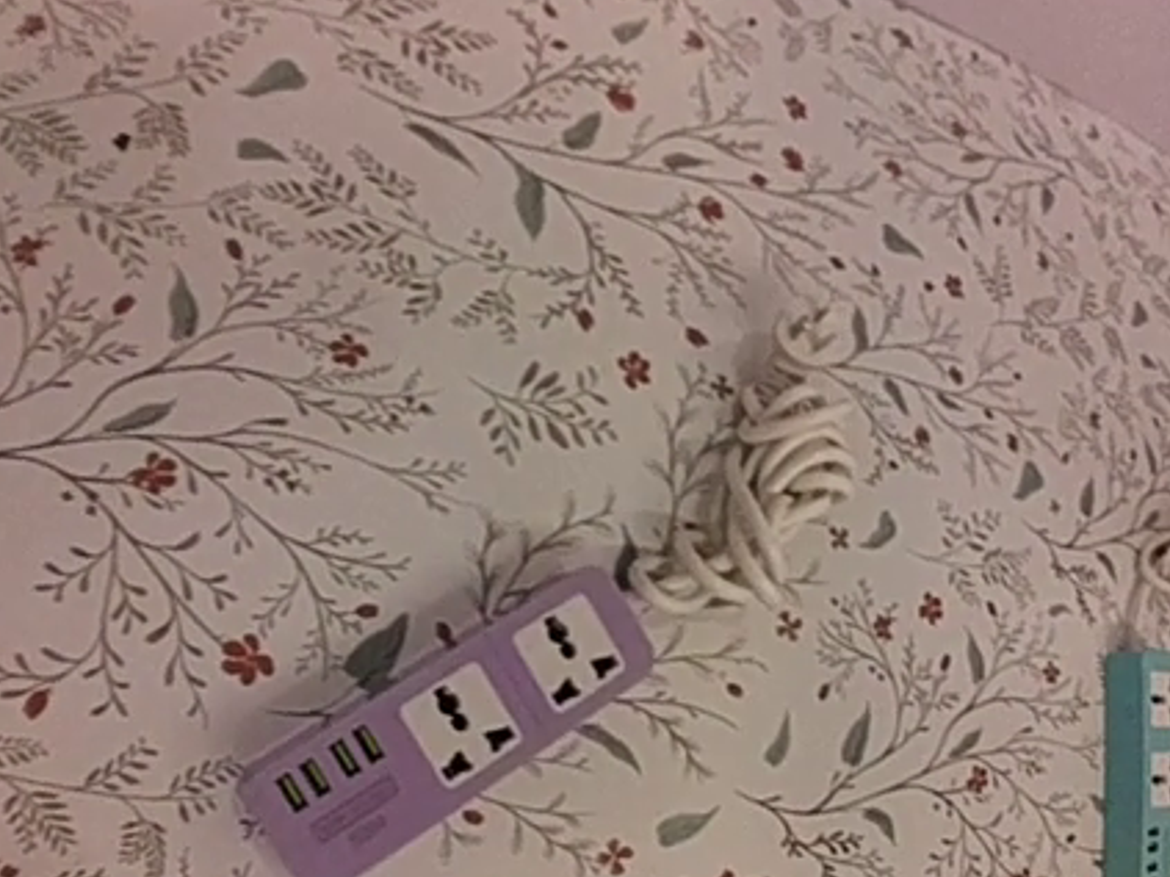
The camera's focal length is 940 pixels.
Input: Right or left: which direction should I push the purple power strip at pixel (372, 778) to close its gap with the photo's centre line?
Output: right
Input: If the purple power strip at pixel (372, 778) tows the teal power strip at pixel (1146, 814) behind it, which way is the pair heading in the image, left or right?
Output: left
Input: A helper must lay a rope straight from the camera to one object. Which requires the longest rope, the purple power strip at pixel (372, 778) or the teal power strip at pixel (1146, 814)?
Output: the teal power strip
